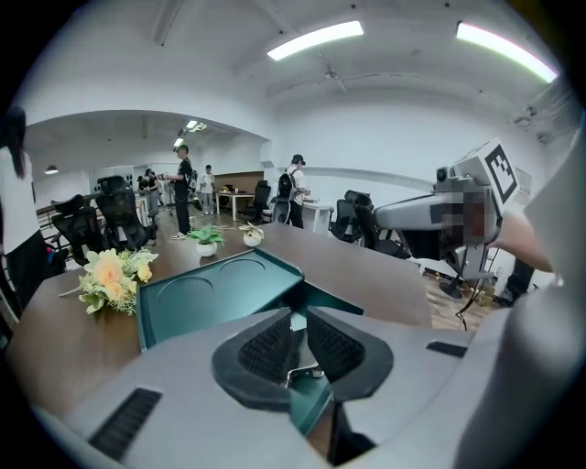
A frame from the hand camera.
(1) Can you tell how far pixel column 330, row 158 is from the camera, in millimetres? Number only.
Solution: 2323
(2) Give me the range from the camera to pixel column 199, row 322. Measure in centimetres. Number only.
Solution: 12.5
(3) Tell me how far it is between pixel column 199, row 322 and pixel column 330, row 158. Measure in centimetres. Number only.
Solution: 279.4
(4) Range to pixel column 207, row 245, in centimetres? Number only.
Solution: 36.5
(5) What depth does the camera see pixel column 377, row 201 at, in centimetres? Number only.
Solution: 213.0
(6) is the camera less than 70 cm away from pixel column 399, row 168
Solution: No
